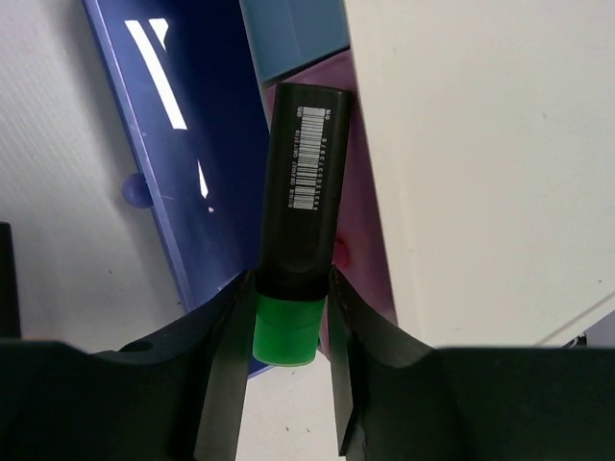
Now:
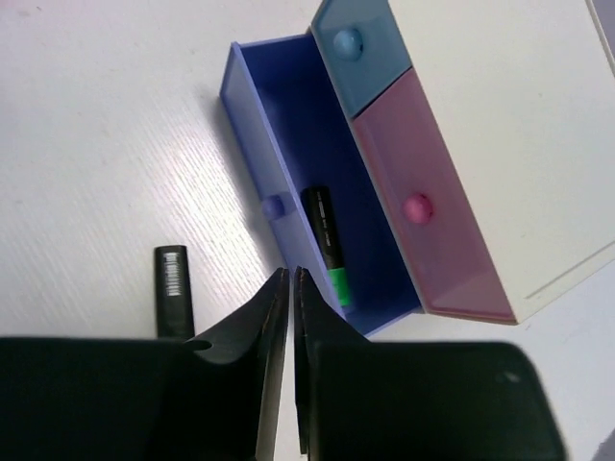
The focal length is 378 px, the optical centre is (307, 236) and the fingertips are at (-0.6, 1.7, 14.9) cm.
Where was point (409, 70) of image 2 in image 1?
[345, 51]
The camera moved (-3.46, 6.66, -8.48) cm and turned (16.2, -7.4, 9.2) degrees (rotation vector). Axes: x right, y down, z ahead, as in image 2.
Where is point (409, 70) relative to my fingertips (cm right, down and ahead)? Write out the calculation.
In image 1: (345, 51)
Lens distortion: small
Without the rotation = (345, 51) rotated by (-16.2, 7.4, -9.2) degrees = (370, 161)
Disparity in y = 161 - 70 = 91 px
Pixels from centre = 161 - 236 = -75 px
Depth = (focal length * move down - pixels from centre * move ahead) / disparity = (378 * 6.66 - (-75) * (-8.48)) / 91 = (2517.48 - 636) / 91 = 1881.48 / 91 = 20.7 cm
Right of the camera = (x - centre x) * depth / focal length = (409 - 307) * 20.7 / 378 = 5.6 cm
Down from the camera = (y - centre y) * depth / focal length = (70 - 236) * 20.7 / 378 = -9.1 cm
Offset = (right, down, depth) - fingertips = (5.6, -9.1, 20.7) - (-0.6, 1.7, 14.9) = (6.2, -10.8, 5.8) cm
Is that point where the fingertips would close? no
